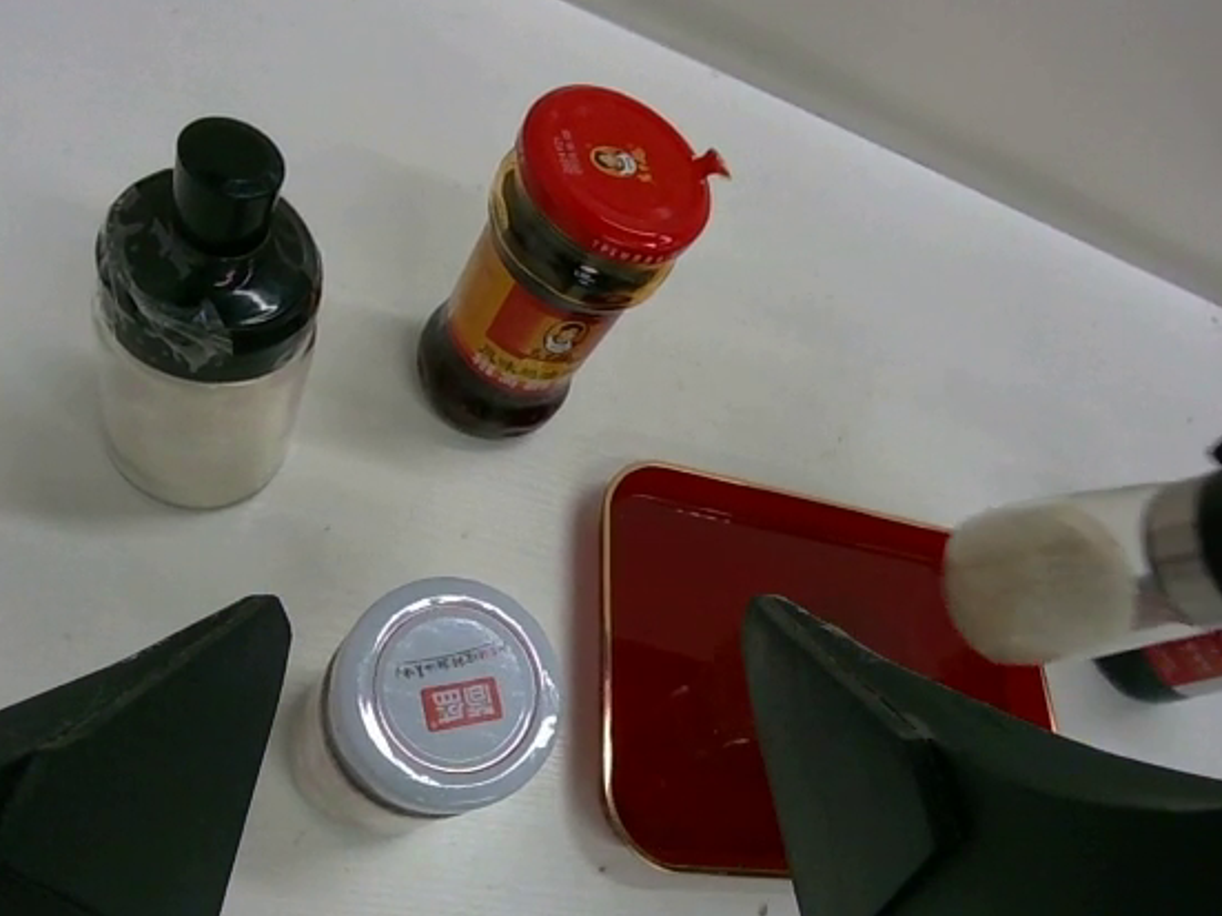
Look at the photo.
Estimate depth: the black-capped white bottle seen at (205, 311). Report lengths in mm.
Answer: That's 222 millimetres.
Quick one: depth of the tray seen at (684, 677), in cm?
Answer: Around 36.1 centimetres.
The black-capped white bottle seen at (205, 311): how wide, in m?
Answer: Approximately 0.058 metres.
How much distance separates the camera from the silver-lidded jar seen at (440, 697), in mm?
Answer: It's 223 millimetres away.
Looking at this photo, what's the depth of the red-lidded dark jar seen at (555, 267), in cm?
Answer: It's about 27.3 centimetres away.
